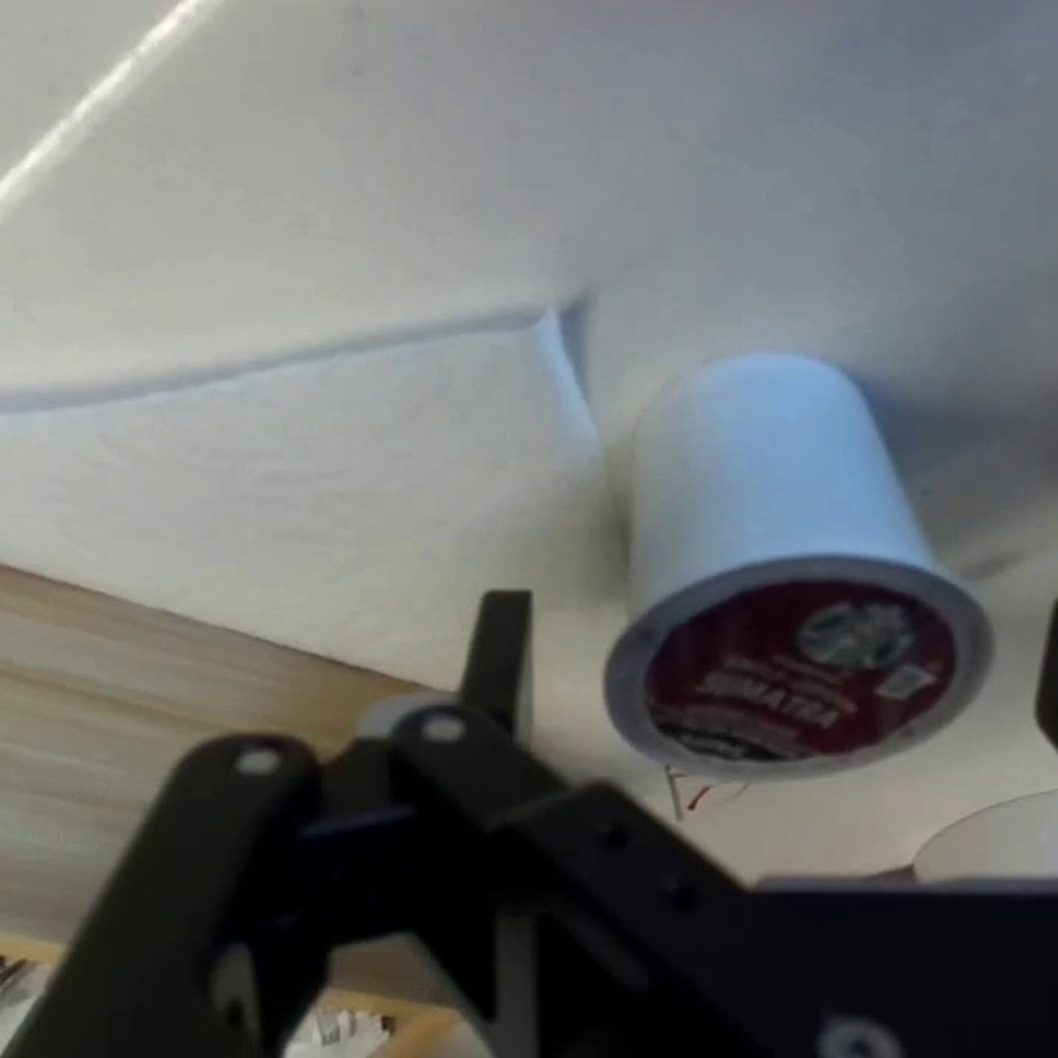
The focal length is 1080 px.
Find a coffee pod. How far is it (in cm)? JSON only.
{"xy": [770, 472], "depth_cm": 13.4}
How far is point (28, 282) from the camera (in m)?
0.142
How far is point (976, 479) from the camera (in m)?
0.176
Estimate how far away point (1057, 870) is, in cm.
24.3
